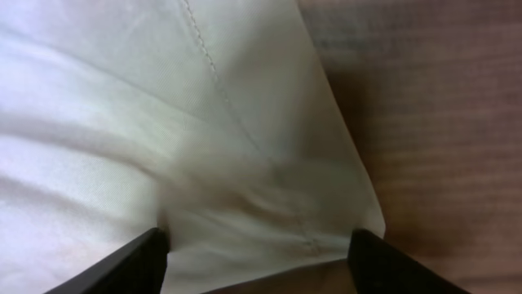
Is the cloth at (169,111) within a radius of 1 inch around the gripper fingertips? No
